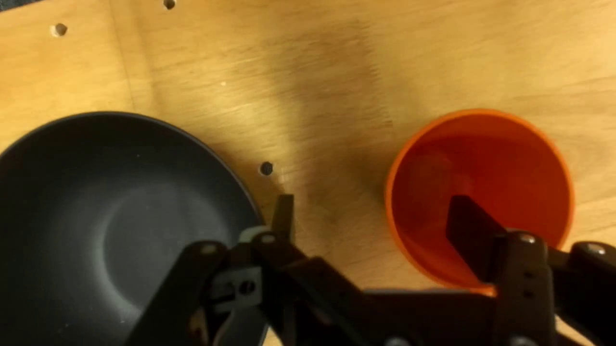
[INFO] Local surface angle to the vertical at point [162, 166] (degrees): 40
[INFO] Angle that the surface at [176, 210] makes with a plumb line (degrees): 89
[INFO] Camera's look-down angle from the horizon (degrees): 85
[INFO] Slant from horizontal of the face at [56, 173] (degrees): 65
